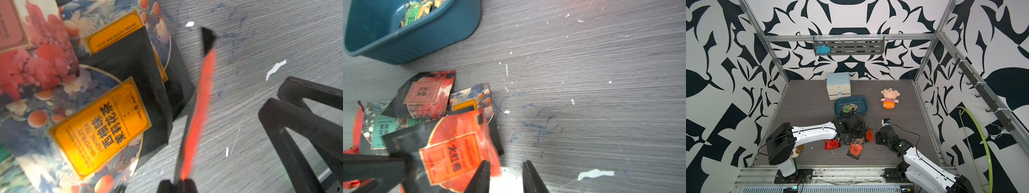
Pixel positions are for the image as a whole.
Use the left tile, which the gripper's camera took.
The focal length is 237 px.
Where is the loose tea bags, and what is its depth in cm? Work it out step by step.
Pixel: (98, 127)
Opposite edges: (69, 81), (128, 178)
Size in the image = √((128 - 69)² + (178 - 81)²) = 114 px
True size ≈ 6.6 cm
Distance = focal length · true size / size in the image = 237 · 6.6 / 114 = 13.7 cm
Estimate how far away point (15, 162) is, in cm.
11.0
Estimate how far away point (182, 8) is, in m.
0.172
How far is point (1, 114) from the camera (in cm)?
10.2
